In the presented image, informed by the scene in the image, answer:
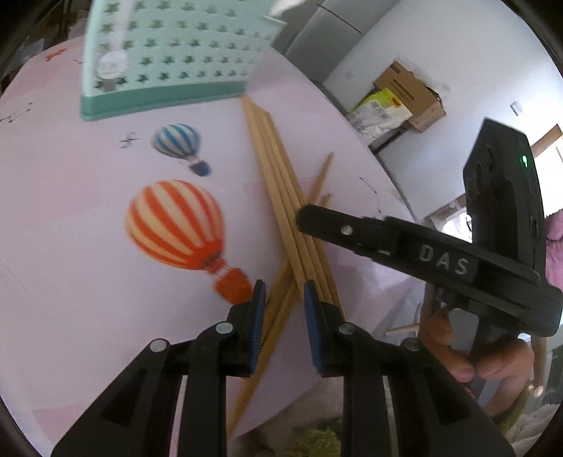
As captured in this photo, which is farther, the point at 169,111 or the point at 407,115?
the point at 407,115

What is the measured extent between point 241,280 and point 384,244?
81 mm

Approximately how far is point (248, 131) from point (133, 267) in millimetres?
154

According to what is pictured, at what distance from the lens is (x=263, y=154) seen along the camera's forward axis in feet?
0.565

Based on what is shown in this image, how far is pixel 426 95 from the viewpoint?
925 mm

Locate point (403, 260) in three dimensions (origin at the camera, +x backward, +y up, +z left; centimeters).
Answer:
(-7.9, -1.0, -5.1)

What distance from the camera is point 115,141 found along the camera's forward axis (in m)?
0.112

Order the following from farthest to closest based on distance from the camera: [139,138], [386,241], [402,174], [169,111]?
[402,174] → [169,111] → [139,138] → [386,241]

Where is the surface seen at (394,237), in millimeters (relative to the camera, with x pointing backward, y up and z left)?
(-83, 0, -48)

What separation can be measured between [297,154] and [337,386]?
0.205 metres

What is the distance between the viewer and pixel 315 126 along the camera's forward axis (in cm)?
25.0

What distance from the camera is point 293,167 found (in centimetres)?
19.2

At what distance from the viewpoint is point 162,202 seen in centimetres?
11.8

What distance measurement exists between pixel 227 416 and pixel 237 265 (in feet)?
0.296

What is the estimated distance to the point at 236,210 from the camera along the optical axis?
0.143 m

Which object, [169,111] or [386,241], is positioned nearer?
[386,241]

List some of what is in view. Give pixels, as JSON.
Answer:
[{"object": "pink table", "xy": [88, 246]}]

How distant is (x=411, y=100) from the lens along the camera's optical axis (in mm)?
1013
